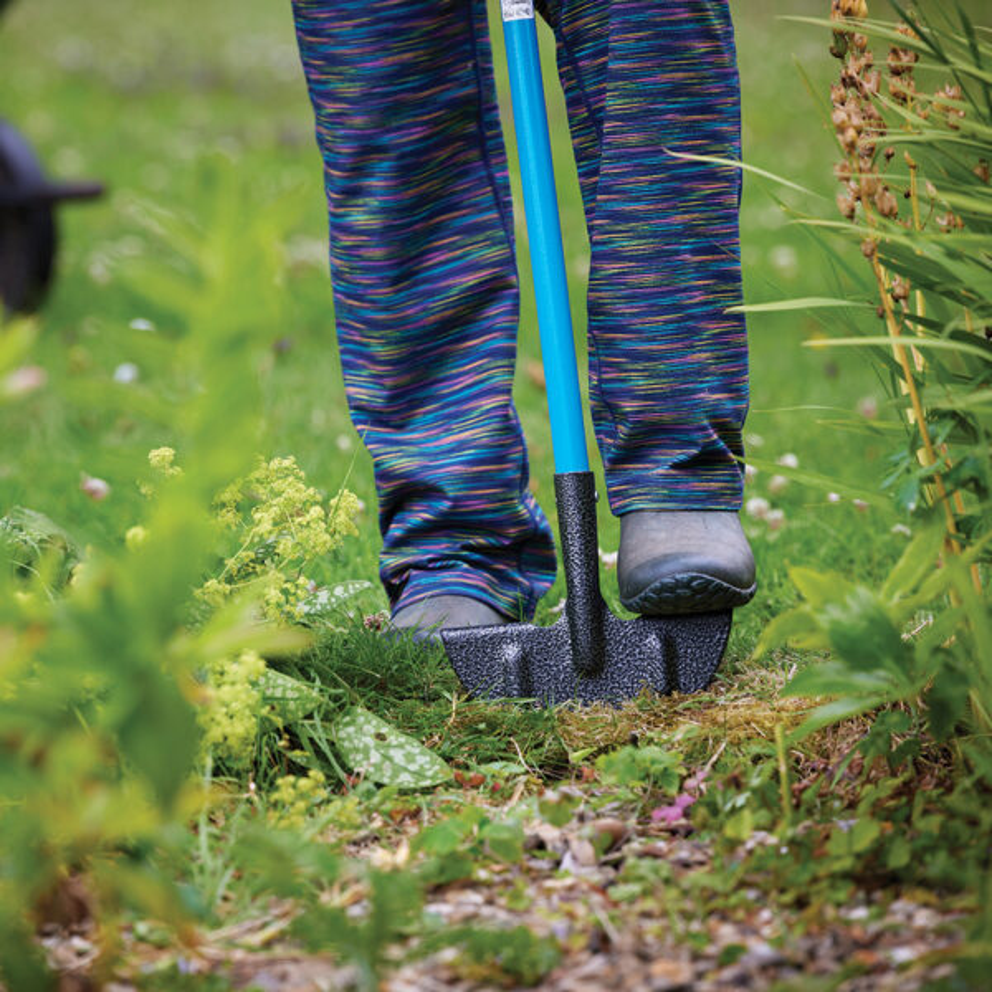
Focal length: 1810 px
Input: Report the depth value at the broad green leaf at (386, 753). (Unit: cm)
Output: roughly 126.8cm
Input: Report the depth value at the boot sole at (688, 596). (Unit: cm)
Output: roughly 139.1cm
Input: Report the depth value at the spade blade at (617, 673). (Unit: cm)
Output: roughly 140.6cm
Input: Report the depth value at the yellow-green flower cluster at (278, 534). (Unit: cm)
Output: roughly 139.1cm
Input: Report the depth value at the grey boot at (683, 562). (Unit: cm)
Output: roughly 139.9cm
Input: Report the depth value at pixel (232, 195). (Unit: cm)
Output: roughly 92.1cm
